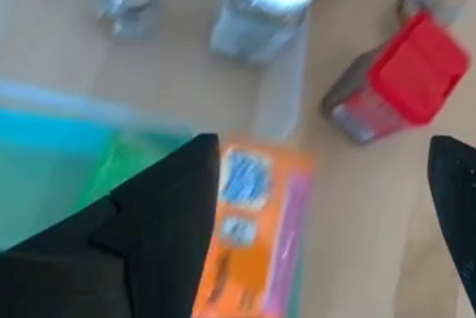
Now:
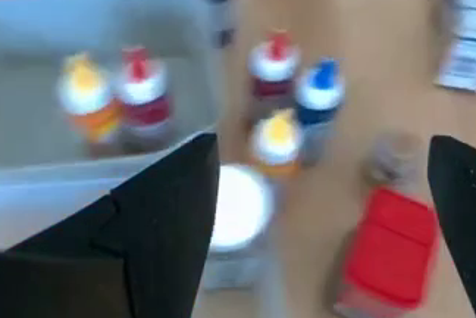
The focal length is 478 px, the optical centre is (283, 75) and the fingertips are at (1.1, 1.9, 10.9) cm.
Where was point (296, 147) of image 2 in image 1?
out of view
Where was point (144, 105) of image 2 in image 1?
out of view
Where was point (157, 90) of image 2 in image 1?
out of view
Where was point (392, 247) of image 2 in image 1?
[418, 67]
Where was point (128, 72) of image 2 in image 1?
out of view
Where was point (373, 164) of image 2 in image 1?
[411, 0]
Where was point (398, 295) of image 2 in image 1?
[411, 110]
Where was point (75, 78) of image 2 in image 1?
out of view
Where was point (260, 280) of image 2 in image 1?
[273, 64]
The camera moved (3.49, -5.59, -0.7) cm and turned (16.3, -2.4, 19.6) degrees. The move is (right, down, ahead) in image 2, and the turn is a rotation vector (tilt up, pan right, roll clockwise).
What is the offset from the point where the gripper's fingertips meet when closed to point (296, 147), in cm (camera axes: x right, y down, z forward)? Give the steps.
Match in image 1: out of view, so can't triangulate
Depth by eye ≈ 30.1 cm
Right of the camera = (x - centre x) * depth / focal length = (296 - 283) * 30.1 / 478 = 0.8 cm
Down from the camera = (y - centre y) * depth / focal length = (147 - 75) * 30.1 / 478 = 4.5 cm
Offset = (right, down, depth) - fingertips = (0.8, 4.5, 30.1) - (1.1, 1.9, 10.9) = (-0.3, 2.6, 19.2) cm
Would closing now pinch that exact spot? no
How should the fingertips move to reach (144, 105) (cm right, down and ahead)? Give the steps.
Match in image 1: out of view, so can't triangulate
Depth by eye ≈ 31.8 cm
Right of the camera = (x - centre x) * depth / focal length = (144 - 283) * 31.8 / 478 = -9.2 cm
Down from the camera = (y - centre y) * depth / focal length = (105 - 75) * 31.8 / 478 = 2.0 cm
Offset = (right, down, depth) - fingertips = (-9.2, 2.0, 31.8) - (1.1, 1.9, 10.9) = (-10.3, 0.1, 20.9) cm
Would closing now pinch that exact spot? no
